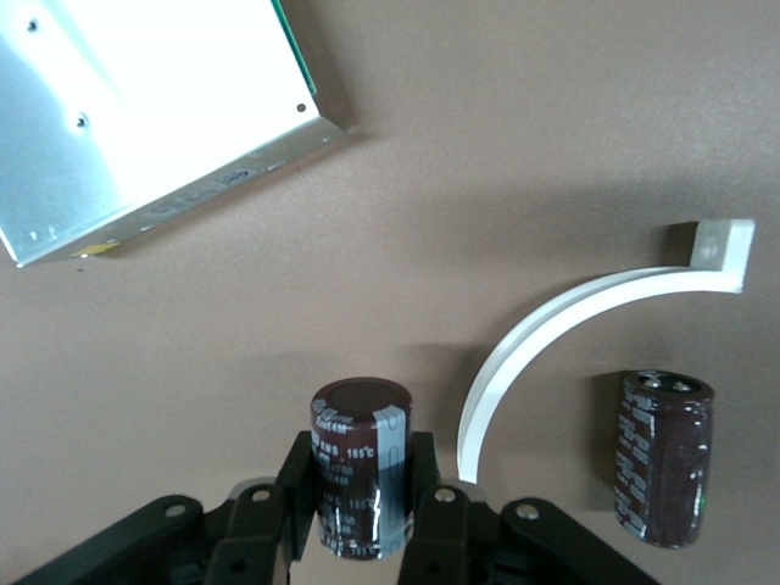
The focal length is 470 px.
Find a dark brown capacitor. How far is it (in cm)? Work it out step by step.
Location: (361, 469)
Edge pixels: (361, 378), (361, 560)
Size in pixels = 560 - 378 = 182 px
True size ≈ 5.1 cm
Depth = focal length * true size / size in pixels = 470 * 5.1 / 182 = 13.2 cm
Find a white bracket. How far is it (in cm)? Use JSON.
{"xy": [558, 318], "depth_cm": 16.9}
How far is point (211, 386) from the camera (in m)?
0.218
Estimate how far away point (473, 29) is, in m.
0.176
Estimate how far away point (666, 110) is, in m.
0.174
